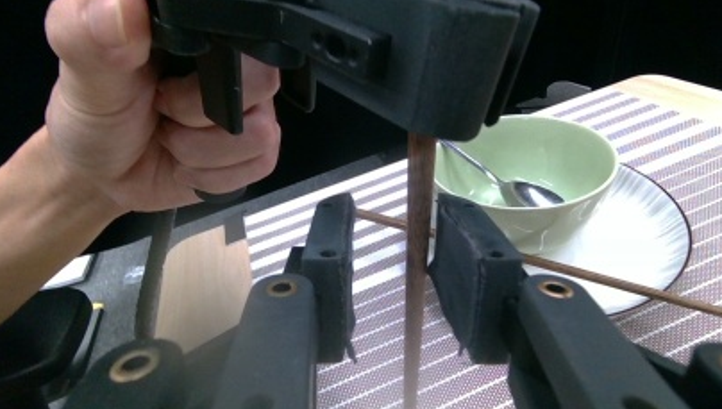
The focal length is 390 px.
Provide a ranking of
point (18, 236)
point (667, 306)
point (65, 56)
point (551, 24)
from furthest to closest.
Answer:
point (551, 24) > point (667, 306) > point (18, 236) > point (65, 56)

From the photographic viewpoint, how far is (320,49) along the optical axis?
0.078 m

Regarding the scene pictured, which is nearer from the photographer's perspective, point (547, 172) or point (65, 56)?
point (65, 56)

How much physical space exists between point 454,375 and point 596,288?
10.9cm

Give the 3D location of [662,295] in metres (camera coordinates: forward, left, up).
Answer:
(0.204, -0.159, -0.048)

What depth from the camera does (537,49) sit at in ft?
4.694

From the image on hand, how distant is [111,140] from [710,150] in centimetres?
44.4

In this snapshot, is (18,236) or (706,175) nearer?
(18,236)

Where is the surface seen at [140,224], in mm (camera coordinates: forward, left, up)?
(1266, 726, -64)

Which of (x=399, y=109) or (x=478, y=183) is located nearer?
(x=399, y=109)

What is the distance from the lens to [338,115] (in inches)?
49.64

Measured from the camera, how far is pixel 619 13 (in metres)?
1.229

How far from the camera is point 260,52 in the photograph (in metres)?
0.090

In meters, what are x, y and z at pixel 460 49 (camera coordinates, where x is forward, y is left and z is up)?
(0.061, -0.016, 0.025)

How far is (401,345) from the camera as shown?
0.253 meters

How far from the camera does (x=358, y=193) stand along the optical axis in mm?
397

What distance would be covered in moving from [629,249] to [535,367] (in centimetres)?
25.0

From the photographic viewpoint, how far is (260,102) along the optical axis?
0.152 metres

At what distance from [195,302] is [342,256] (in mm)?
289

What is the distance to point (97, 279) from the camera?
4.745 feet

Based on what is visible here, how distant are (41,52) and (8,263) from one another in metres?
0.938

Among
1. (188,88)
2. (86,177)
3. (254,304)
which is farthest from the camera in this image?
(86,177)

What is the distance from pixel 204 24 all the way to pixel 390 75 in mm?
41
